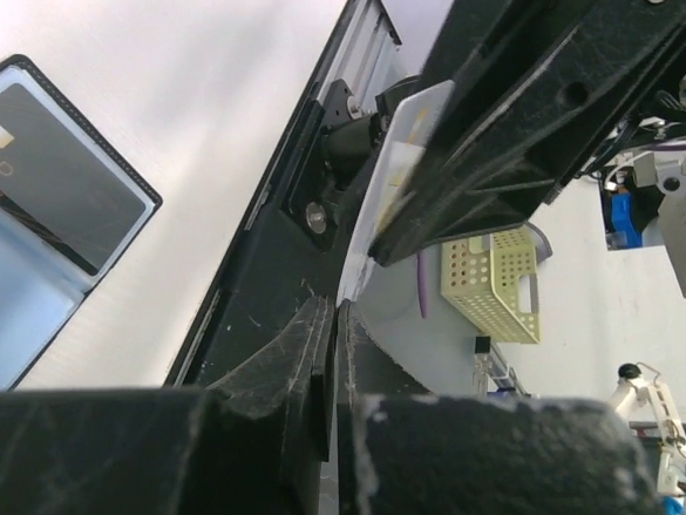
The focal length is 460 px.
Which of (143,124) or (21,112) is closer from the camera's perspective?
(21,112)

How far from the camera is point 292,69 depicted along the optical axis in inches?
17.22

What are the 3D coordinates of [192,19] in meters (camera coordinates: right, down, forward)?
(-0.110, -0.175, 0.336)

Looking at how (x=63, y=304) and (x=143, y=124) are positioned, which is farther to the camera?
(x=143, y=124)

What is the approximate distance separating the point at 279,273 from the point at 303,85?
196mm

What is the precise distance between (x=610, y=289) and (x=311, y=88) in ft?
7.929

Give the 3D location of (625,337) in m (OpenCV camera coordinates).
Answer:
(1.388, 0.392, 2.209)

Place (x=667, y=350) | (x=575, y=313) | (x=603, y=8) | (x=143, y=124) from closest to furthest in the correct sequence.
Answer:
(x=603, y=8) < (x=143, y=124) < (x=667, y=350) < (x=575, y=313)

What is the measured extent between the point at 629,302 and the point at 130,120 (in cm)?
258.2

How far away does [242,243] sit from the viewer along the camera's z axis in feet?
1.155

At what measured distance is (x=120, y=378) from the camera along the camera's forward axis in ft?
0.837

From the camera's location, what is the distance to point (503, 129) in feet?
0.478

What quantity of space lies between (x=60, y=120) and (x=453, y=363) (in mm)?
590

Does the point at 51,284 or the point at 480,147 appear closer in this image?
the point at 480,147

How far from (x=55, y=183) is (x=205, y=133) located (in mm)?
124

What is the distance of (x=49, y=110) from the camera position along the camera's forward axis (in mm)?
235

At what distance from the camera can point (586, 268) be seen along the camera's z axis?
2489mm

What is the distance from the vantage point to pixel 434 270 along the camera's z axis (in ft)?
2.186

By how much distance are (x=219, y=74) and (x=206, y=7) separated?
52 mm

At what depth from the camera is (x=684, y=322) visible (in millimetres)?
2132

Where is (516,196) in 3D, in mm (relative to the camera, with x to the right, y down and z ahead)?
(72, -25, 188)

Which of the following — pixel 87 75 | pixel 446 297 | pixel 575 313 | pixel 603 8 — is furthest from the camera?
pixel 575 313

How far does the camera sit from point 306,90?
0.452 meters
